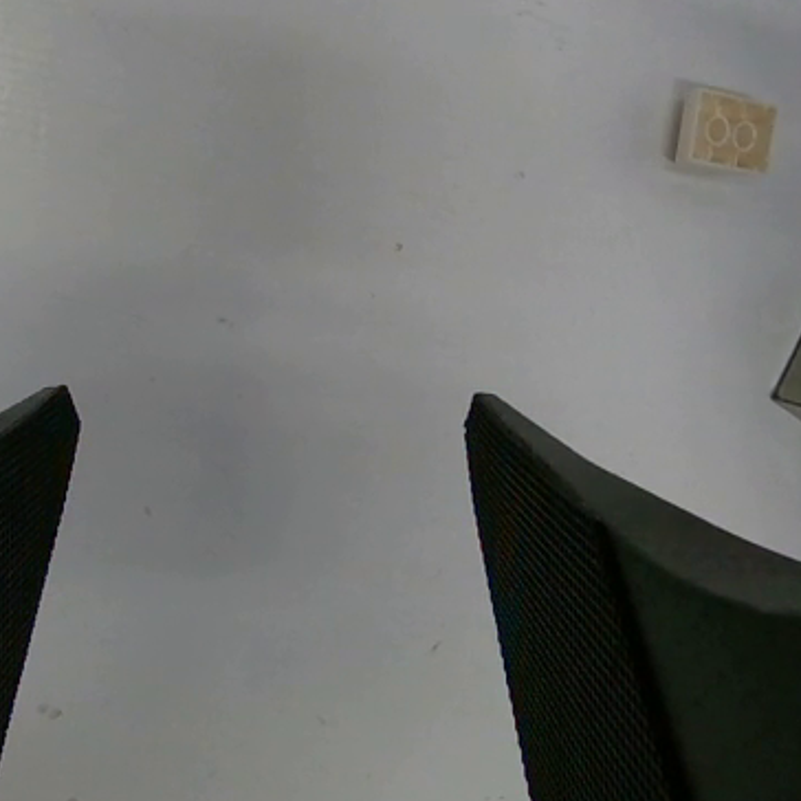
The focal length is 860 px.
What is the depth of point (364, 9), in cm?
32.7
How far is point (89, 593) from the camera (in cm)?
31.9
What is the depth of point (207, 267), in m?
0.318
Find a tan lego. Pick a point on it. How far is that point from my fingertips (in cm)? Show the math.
Where the fingertips would meet: at (266, 405), depth ~ 14.9 cm
Tan lego: at (727, 130), depth ~ 37.3 cm
Forward = object depth - fingertip depth = 37.3 - 14.9 = 22.4 cm
Right of the fingertips ~ 19.2 cm
Down from the fingertips ~ -9.2 cm
Total distance = sqrt(forward**2 + right**2 + down**2) = sqrt(22.4**2 + 19.2**2 + (-9.2)**2) = 30.9 cm
